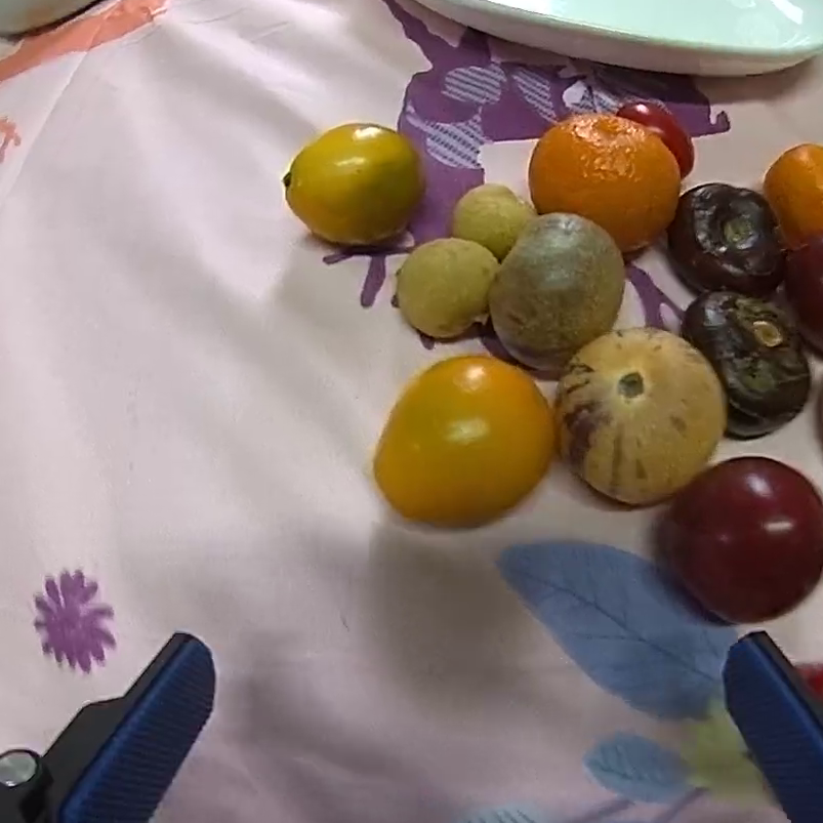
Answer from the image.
Q1. Suppose the dark red tomato located at (647, 114) is rotated so it points at the orange tomato located at (464, 447). Does it then point right or left in the camera's view?
A1. left

Q2. Which side border of the image, right or left, has more space between it and the dark red tomato located at (647, 114)?
A2. left

Q3. A scan reads the image's pixels row by row starting from the bottom. Which does it reach first, the orange tomato located at (464, 447) or the dark red tomato located at (647, 114)?
A3. the orange tomato

